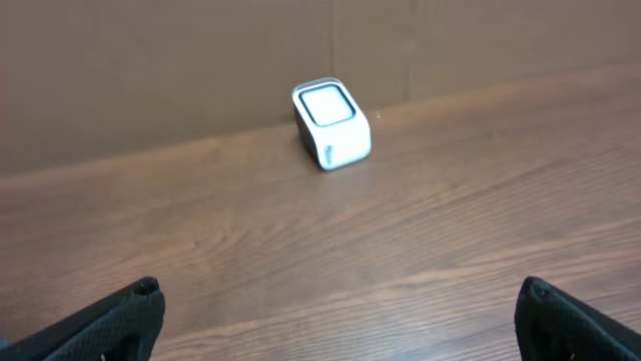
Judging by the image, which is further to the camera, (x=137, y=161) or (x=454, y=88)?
(x=454, y=88)

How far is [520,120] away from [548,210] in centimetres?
22.3

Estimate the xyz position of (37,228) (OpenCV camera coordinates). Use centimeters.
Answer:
(-40.6, 6.7, 46.0)

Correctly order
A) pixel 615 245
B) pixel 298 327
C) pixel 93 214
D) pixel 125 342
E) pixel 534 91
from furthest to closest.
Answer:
pixel 534 91 > pixel 93 214 > pixel 615 245 > pixel 298 327 > pixel 125 342

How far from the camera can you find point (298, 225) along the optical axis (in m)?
0.425

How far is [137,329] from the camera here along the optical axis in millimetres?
84

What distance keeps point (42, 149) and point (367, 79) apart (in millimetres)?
617

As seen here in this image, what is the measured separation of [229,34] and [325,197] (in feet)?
1.013

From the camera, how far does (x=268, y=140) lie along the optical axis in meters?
0.583

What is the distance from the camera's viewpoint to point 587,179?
0.447m

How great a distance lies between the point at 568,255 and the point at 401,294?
19.6cm

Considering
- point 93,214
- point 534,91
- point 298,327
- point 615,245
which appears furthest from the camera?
point 534,91

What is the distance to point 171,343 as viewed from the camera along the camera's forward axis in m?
0.318

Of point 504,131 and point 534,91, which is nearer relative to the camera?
point 504,131

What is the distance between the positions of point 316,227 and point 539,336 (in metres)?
0.343

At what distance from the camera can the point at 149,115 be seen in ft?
1.932

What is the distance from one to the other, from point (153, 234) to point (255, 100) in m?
0.299

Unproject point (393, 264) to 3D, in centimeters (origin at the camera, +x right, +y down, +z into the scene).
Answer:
(8.0, 9.4, 36.8)

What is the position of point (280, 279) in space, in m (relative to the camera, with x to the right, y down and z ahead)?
(-0.046, 0.110, 0.365)

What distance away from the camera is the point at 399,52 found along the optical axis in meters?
0.598

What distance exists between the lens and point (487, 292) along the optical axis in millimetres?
334

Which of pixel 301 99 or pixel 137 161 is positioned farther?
pixel 137 161

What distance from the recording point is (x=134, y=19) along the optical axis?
19.18 inches
